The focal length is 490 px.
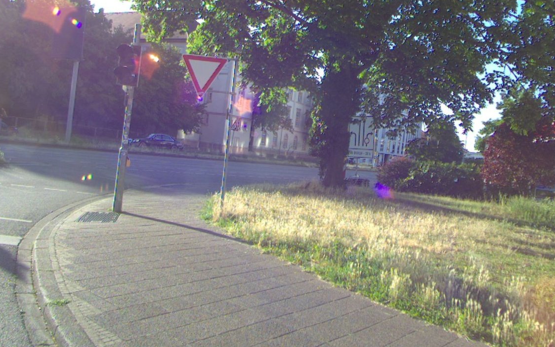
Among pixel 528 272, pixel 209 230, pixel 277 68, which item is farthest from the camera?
pixel 277 68

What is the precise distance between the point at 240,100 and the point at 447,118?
178 ft

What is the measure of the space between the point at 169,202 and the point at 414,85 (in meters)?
6.12

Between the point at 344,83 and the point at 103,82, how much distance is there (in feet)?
109

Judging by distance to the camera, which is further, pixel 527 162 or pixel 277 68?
pixel 527 162

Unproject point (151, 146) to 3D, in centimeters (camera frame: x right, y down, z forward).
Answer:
(-833, -175, 3252)

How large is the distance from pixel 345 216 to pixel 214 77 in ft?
12.3

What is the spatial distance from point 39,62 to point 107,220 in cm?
3732

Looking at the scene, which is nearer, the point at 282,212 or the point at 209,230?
the point at 209,230

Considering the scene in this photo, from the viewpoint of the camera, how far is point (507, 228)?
11479mm

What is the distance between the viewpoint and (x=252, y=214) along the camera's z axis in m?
9.04

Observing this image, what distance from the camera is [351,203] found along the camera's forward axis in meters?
13.0

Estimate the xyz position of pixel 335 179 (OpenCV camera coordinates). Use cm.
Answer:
(205, 21, 1695)

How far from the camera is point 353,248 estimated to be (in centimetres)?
685

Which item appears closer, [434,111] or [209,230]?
[209,230]

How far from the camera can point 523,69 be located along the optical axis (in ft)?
36.8

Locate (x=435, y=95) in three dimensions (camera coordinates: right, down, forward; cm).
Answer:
(360, -170, 1094)

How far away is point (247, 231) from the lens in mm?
7688

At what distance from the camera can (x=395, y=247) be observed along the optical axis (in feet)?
23.2

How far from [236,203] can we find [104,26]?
149 ft

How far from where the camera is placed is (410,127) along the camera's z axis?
469 inches

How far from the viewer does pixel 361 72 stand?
16463 mm

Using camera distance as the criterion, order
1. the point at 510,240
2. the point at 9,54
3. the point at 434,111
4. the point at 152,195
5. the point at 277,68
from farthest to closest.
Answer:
1. the point at 9,54
2. the point at 152,195
3. the point at 434,111
4. the point at 277,68
5. the point at 510,240
